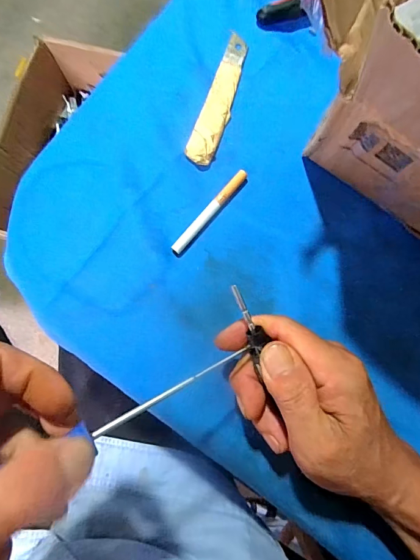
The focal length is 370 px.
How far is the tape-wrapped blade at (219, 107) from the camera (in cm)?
30.3
